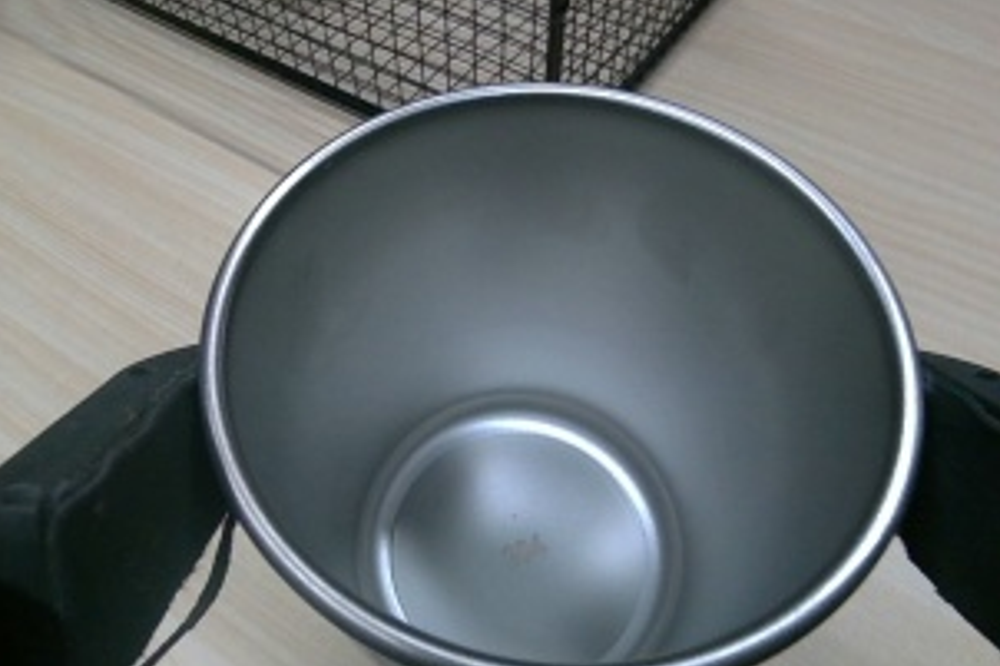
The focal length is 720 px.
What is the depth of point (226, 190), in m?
0.31
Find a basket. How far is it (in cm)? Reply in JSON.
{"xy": [392, 18], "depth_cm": 38.7}
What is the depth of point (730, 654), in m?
0.07
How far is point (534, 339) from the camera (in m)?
0.13
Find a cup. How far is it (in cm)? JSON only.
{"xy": [561, 392], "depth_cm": 13.6}
